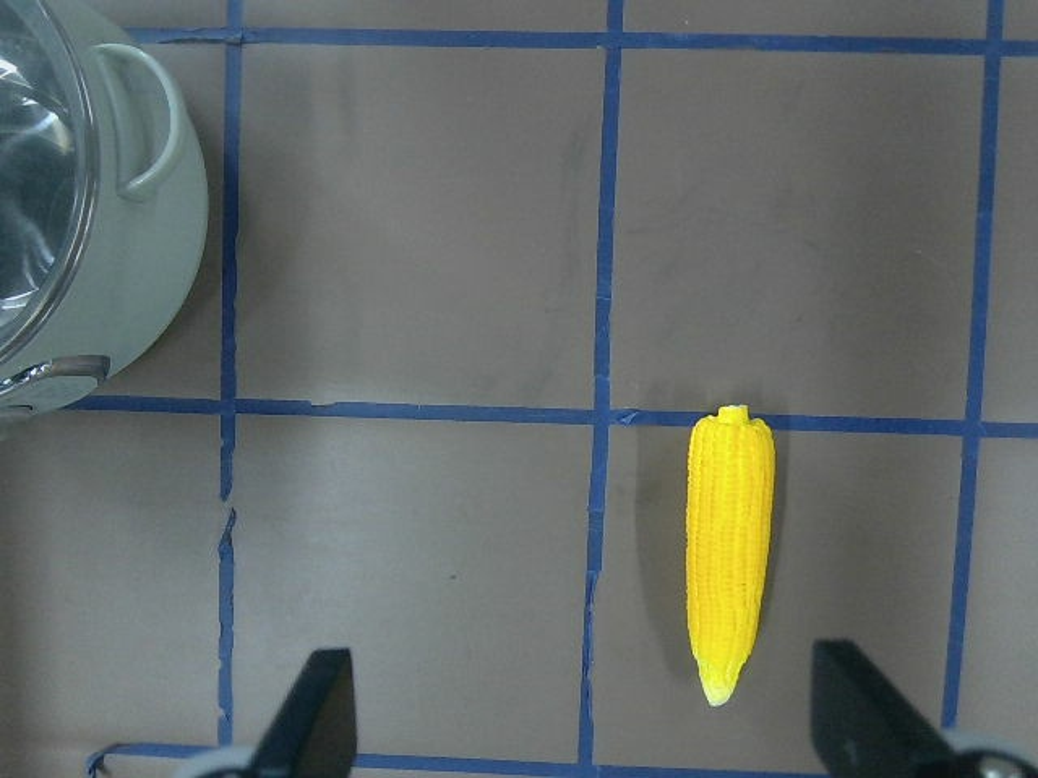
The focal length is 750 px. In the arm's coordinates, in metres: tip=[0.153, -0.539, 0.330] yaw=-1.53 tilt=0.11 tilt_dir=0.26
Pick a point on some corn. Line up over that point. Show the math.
Corn: pixel (730, 446)
Where the gripper would land: (558, 480)
Error right in the image: about 0.101 m
Error up in the image: about 0.023 m
Image right, in the arm's axes = (cos(yaw), sin(yaw)) = (cos(-1.53), sin(-1.53)) = (0.041, -0.999)
Image up, in the arm's axes = (-sin(yaw), cos(yaw)) = (0.999, 0.041)
Move = error right * image right + error up * image up = 0.101 * (0.041, -0.999) + 0.023 * (0.999, 0.041) = (0.027, -0.100) m
Goal = tip + move = (0.153, -0.539) + (0.027, -0.100) = (0.180, -0.639) m
Length of the move = sqrt(0.027^2 + (-0.100)^2) = 0.104 m
Lined up before the move (within 0.02 m)? 0.104 >= 0.02, so no
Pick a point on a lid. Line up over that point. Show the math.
Lid: pixel (44, 117)
Where the gripper would land: (558, 480)
Error right in the image: about -0.290 m
Error up in the image: about 0.223 m
Image right, in the arm's axes = (cos(yaw), sin(yaw)) = (cos(-1.53), sin(-1.53)) = (0.041, -0.999)
Image up, in the arm's axes = (-sin(yaw), cos(yaw)) = (0.999, 0.041)
Move = error right * image right + error up * image up = -0.290 * (0.041, -0.999) + 0.223 * (0.999, 0.041) = (0.211, 0.299) m
Goal = tip + move = (0.153, -0.539) + (0.211, 0.299) = (0.364, -0.240) m
Length of the move = sqrt(0.211^2 + 0.299^2) = 0.366 m
Lined up before the move (within 0.02 m)? 0.366 >= 0.02, so no
